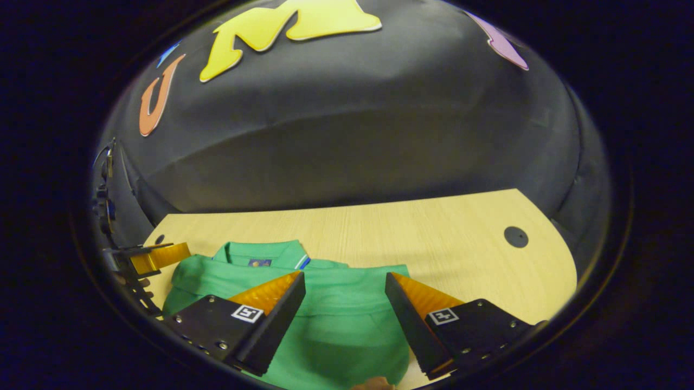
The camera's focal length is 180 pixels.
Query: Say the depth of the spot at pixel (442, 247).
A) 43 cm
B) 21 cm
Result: B)
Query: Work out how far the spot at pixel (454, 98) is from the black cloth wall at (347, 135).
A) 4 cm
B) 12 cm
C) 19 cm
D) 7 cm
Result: C)
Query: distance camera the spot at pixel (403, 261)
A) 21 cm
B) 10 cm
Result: A)
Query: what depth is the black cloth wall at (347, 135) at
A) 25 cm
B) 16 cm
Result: A)
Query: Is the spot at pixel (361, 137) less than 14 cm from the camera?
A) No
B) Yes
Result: A)
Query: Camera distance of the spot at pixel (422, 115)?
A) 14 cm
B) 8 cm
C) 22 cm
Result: C)
